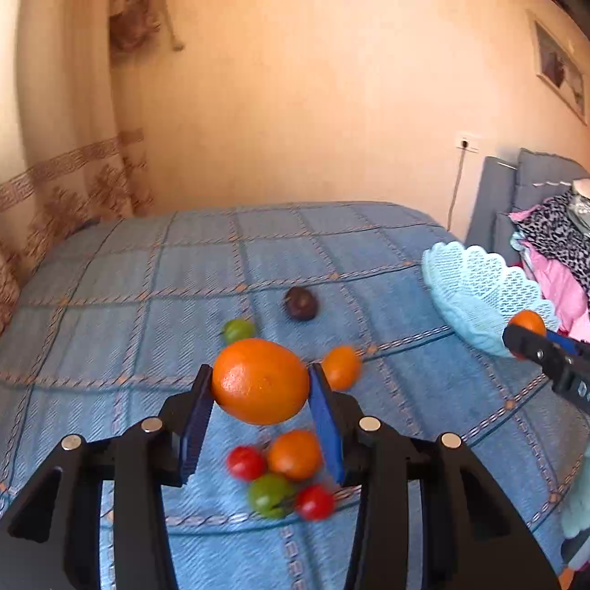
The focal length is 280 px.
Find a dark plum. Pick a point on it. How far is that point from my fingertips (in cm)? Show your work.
Where the fingertips would meet: pixel (260, 372), depth ≈ 13.1 cm
Dark plum: pixel (301, 303), depth ≈ 30.3 cm
Ahead = object depth - fingertip depth = 30.3 - 13.1 = 17.2 cm
Right of the fingertips ≈ 4.5 cm
Down from the fingertips ≈ -3.1 cm
Distance = sqrt(ahead^2 + right^2 + down^2) = sqrt(17.2^2 + 4.5^2 + (-3.1)^2) = 18.0 cm
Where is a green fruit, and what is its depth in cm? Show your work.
Location: (239, 329)
Edges: (220, 335), (255, 324)
Apparent size = sqrt((255 - 220)^2 + (335 - 324)^2) = 37 px
Physical size ≈ 3.7 cm
Distance from the camera = focal length * physical size / apparent size = 280 * 3.7 / 37 = 28.0 cm
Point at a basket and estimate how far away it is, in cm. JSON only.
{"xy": [477, 295], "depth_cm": 32.1}
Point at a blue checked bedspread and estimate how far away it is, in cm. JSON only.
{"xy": [155, 291], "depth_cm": 34.4}
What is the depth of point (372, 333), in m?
0.292
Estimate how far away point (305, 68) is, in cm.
80.9
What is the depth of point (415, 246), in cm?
42.4
